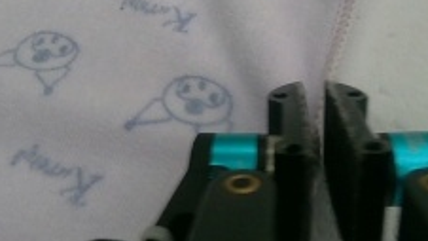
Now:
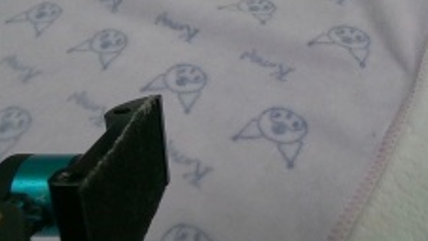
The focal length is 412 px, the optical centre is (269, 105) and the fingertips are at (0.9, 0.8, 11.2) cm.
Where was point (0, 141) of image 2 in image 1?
out of view
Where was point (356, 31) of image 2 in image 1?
[210, 84]
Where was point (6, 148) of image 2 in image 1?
out of view
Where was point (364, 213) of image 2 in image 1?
out of view
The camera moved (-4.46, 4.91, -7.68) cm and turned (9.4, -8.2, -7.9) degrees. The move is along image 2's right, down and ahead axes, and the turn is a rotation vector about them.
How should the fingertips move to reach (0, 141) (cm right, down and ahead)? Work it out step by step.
Match in image 1: out of view, so can't triangulate
Estimated depth ≈ 17.8 cm
Right of the camera = (x - centre x) * depth / focal length = (0 - 269) * 17.8 / 412 = -11.6 cm
Down from the camera = (y - centre y) * depth / focal length = (141 - 105) * 17.8 / 412 = 1.6 cm
From the fingertips = (right, down, depth) - fingertips = (-11.6, 1.6, 17.8) - (0.9, 0.8, 11.2) = (-12.5, 0.8, 6.6) cm
Would the fingertips close on that exact spot? no
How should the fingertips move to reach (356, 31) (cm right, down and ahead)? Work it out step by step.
Match in image 1: (210, 84)
Lens distortion: small
Corrected for the turn = (210, 84) rotated by (-9.4, 8.2, 7.9) degrees = (268, 148)
Parallax in y = 148 - 31 = 117 px
Pixels from centre = 148 - 105 = 43 px
Depth = (focal length * move down - pixels from centre * move ahead) / parallax = (412 * 4.91 - 43 * (-7.68)) / 117 = (2022.92 - (-330.24)) / 117 = 2353.16 / 117 = 20.1 cm
Right of the camera = (x - centre x) * depth / focal length = (356 - 269) * 20.1 / 412 = 4.2 cm
Down from the camera = (y - centre y) * depth / focal length = (31 - 105) * 20.1 / 412 = -3.6 cm
From the fingertips = (right, down, depth) - fingertips = (4.2, -3.6, 20.1) - (0.9, 0.8, 11.2) = (3.3, -4.4, 8.9) cm
Would the fingertips close on that exact spot? no
